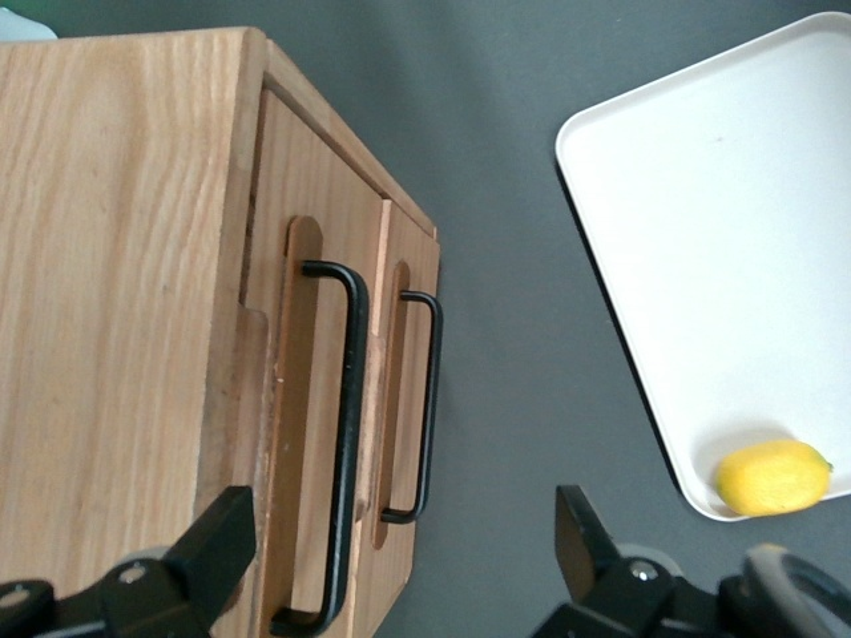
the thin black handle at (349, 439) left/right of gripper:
Left.
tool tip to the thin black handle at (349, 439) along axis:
7.1 cm.
